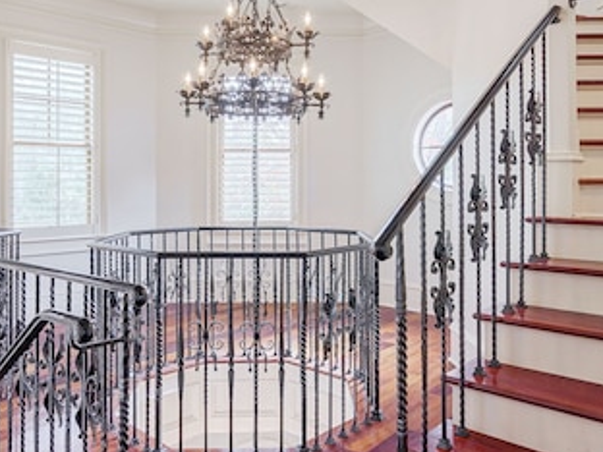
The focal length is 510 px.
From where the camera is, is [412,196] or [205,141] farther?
[205,141]

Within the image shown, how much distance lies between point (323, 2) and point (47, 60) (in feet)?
10.7

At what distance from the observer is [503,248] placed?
3.61m

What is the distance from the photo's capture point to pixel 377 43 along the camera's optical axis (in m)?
6.37

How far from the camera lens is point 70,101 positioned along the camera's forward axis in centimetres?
552

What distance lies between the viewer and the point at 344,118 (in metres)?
6.51

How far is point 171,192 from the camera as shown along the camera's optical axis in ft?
21.1

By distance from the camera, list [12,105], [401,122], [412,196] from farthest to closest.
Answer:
[401,122], [12,105], [412,196]

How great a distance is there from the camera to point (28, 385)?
219 centimetres

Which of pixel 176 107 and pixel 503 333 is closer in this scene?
pixel 503 333

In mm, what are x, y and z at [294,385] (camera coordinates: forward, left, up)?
(4537, 80, -1347)

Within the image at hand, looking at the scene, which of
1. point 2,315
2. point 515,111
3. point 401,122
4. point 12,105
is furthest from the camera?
point 401,122

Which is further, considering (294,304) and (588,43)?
(294,304)

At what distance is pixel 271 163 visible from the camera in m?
6.50

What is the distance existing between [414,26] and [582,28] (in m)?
1.46

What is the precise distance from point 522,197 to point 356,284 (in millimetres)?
1380

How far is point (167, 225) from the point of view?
21.0 ft

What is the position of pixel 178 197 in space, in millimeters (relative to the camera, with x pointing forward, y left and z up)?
(6457, 1606, 389)

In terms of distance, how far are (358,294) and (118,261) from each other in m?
1.72

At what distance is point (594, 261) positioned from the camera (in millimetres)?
2399

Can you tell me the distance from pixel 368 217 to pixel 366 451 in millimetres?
3962

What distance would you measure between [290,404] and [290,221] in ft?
8.49

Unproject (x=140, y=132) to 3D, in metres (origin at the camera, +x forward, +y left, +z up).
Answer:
(6.15, 2.04, 1.19)
